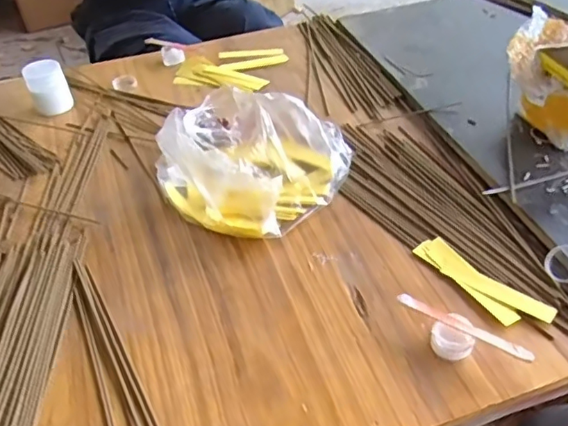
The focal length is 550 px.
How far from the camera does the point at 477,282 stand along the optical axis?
55.3 centimetres

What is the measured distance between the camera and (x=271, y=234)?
0.60 meters

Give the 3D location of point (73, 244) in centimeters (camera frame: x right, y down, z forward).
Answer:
(-23.5, 3.5, 61.5)

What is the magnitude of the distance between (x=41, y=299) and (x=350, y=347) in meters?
0.31

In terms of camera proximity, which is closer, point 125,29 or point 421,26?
point 421,26

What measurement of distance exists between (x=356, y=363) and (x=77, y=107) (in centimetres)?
58.7

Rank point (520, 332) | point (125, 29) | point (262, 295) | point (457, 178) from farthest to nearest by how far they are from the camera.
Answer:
1. point (125, 29)
2. point (457, 178)
3. point (262, 295)
4. point (520, 332)

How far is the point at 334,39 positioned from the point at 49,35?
150.1 cm

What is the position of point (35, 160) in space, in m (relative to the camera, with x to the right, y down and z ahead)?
(-0.333, -0.070, 0.737)

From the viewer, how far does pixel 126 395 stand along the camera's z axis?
481 millimetres

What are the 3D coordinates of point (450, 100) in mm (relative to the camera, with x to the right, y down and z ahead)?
(232, -157, 763)

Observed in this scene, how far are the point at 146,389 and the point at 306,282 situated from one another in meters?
0.19

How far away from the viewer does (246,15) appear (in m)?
1.05

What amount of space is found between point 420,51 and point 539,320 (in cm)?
51.3

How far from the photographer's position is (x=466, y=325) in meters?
0.49

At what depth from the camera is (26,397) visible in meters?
0.48

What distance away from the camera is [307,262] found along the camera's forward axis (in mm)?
587

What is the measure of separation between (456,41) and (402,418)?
2.144 feet

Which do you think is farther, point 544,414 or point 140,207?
point 140,207

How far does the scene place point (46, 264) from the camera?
594mm

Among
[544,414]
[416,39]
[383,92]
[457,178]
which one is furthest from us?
[416,39]

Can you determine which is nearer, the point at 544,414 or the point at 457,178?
the point at 544,414

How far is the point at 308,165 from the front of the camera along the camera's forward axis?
0.68 metres
